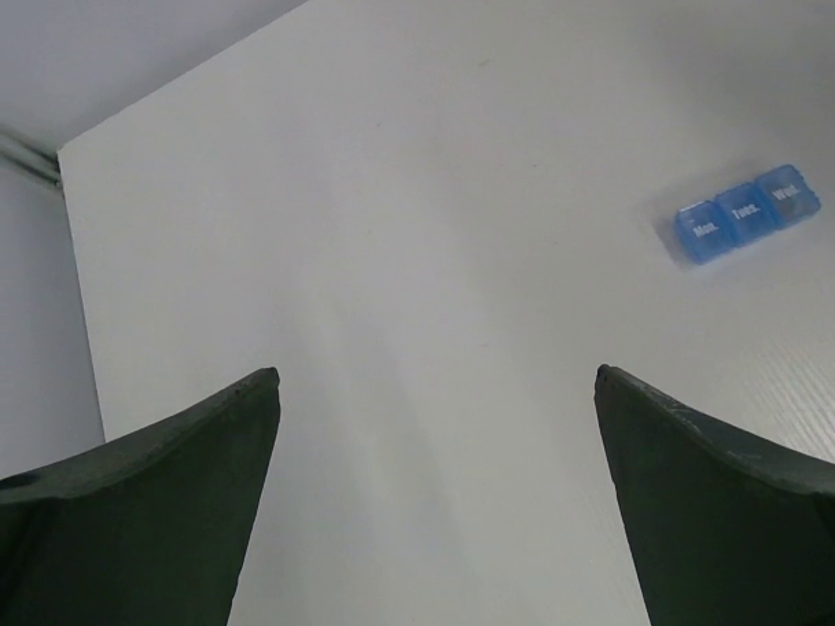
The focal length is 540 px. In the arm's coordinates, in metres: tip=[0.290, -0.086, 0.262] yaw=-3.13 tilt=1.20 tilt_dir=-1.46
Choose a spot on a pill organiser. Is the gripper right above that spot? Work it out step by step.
Pill organiser: at (749, 212)
Going straight down, the gripper lands at: (536, 442)
Gap right in the image ≈ 0.156 m
Gap up in the image ≈ 0.146 m
Image right, in the arm's axes = (cos(yaw), sin(yaw)) = (cos(-3.13), sin(-3.13)) = (-1.000, -0.012)
Image up, in the arm's axes = (-sin(yaw), cos(yaw)) = (0.012, -1.000)
Move = gap right × image right + gap up × image up = 0.156 × (-1.000, -0.012) + 0.146 × (0.012, -1.000) = (-0.154, -0.148) m
Target = tip + move = (0.290, -0.086) + (-0.154, -0.148) = (0.136, -0.234) m
Length of the move = √((-0.154)² + (-0.148)²) = 0.214 m
Lined up (within 0.02 m)? 0.214 ≥ 0.02, so no
